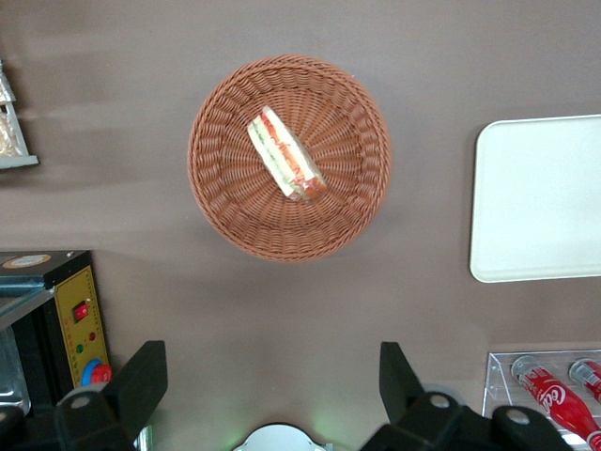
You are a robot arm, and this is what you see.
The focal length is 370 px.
Q1. which one is more distant the sandwich at 286,154 or the spot at 571,347
A1. The spot at 571,347.

Q2. What's the depth of the round reddish-brown basket at 225,197 in this frame?
A2. Roughly 572 mm.

Q3. Which has the larger distance to the camera, the cream tray at 540,197 or the spot at 37,272?
A3. The cream tray at 540,197.

Q4. I want to know how far the round reddish-brown basket at 225,197 is from the sandwich at 286,154.
A4. Roughly 149 mm.

